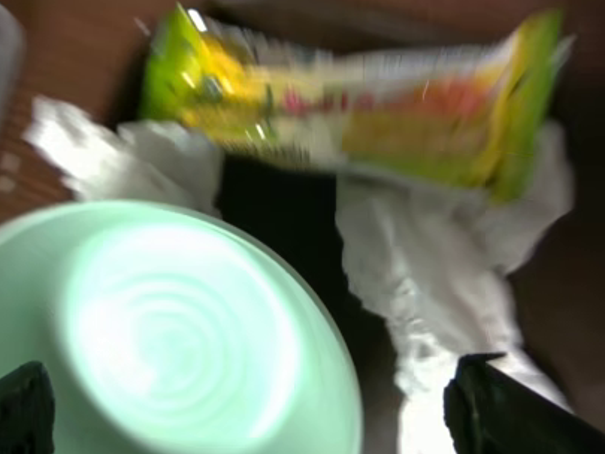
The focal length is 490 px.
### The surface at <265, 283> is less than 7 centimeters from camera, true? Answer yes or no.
No

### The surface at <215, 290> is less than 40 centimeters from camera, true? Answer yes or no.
Yes

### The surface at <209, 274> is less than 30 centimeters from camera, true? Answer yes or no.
Yes

